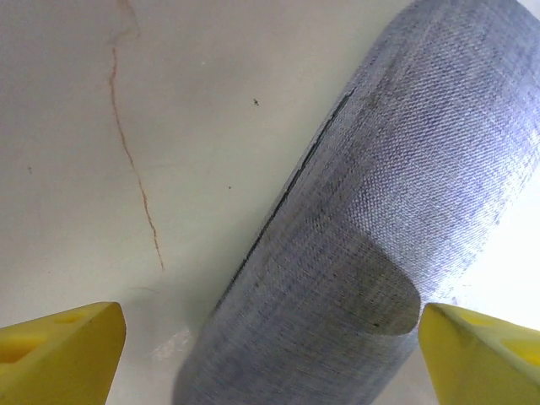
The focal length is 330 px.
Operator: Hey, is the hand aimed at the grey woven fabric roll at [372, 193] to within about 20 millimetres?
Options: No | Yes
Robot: No
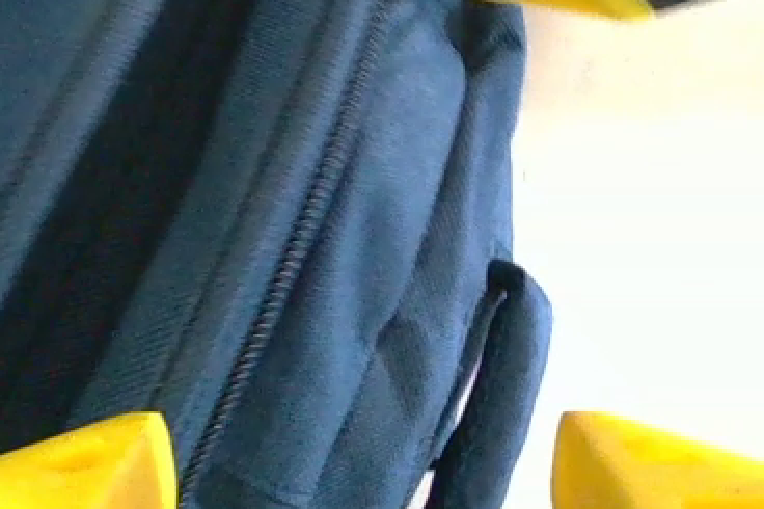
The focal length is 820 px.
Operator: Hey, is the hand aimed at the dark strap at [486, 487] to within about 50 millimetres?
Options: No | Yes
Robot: No
